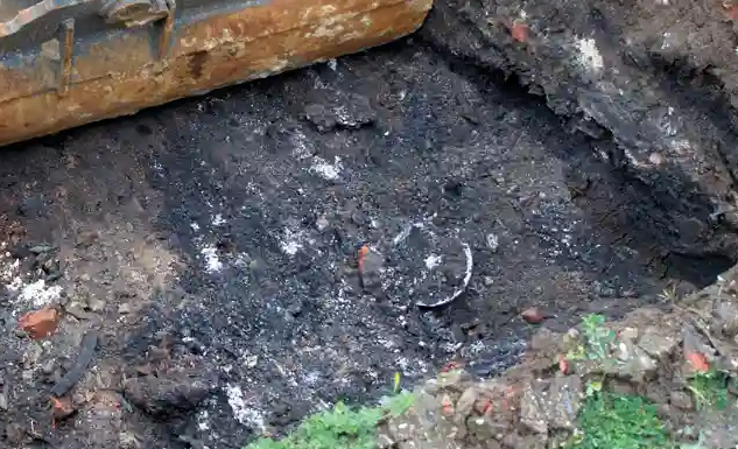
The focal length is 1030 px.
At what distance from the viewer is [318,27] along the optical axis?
546 centimetres

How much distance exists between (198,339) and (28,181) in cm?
123

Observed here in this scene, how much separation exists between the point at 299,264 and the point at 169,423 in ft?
3.43

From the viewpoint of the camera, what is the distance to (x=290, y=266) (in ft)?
16.5

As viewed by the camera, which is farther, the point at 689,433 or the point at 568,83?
the point at 568,83

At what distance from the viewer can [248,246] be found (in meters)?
5.05

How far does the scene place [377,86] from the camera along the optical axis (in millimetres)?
5865

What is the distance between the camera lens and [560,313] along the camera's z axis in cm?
496

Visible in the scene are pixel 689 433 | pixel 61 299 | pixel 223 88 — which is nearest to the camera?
pixel 689 433

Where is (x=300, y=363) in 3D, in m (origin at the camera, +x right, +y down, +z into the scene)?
(-0.31, 0.62, 4.68)

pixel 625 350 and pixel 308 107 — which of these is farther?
pixel 308 107

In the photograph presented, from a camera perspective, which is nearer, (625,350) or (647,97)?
(625,350)

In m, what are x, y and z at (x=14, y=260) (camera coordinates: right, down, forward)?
(-1.66, 0.17, 4.73)

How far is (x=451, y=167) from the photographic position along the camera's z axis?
18.3 feet

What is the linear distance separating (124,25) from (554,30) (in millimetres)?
2331

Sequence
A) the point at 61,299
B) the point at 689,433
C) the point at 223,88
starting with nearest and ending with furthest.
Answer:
1. the point at 689,433
2. the point at 61,299
3. the point at 223,88

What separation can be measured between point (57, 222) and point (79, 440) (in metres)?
1.15

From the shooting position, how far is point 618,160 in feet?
18.0

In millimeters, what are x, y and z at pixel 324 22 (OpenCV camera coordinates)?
(-235, -1071, 5458)

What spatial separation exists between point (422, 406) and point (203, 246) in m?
1.78

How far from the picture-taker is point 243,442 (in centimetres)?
438

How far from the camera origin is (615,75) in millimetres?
5501

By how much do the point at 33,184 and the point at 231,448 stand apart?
1700mm
